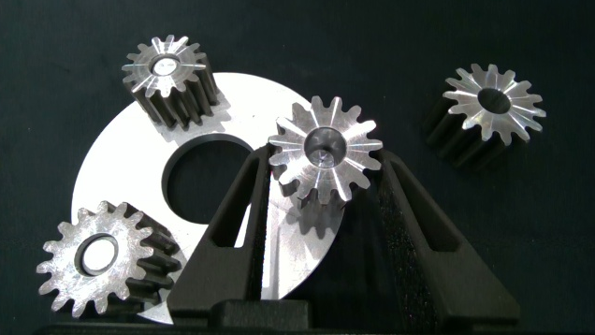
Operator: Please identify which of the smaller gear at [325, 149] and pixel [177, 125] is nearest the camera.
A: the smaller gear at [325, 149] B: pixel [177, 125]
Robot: A
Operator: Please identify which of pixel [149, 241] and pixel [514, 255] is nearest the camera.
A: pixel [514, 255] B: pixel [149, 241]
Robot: B
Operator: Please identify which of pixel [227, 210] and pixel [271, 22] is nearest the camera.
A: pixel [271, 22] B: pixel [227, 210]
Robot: B
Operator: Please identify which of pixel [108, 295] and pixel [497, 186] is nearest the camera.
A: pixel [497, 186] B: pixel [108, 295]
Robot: B
